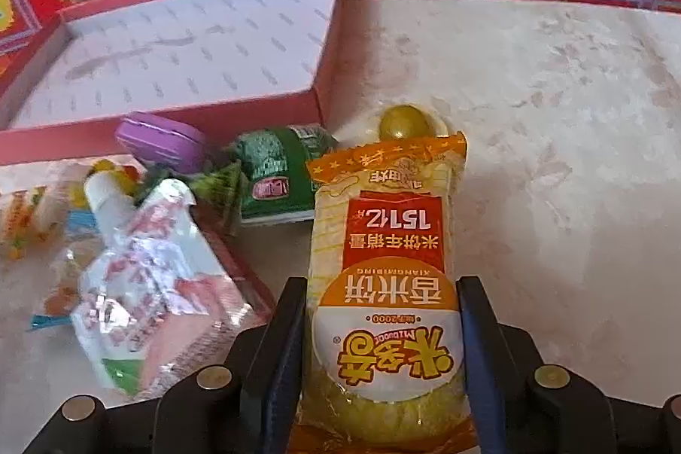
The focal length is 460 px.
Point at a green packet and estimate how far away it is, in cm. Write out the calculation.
Pixel: (274, 156)
Edges: (281, 127), (292, 220)
Apparent size = √((292 - 281)² + (220 - 127)²) = 94 px
Actual size ≈ 3.8 cm
Distance = focal length × actual size / apparent size = 460 × 3.8 / 94 = 18.6 cm
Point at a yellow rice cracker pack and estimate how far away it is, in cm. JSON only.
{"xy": [383, 390], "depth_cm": 9.3}
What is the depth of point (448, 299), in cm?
10.6
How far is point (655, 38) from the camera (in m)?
0.288
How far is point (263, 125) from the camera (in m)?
0.224
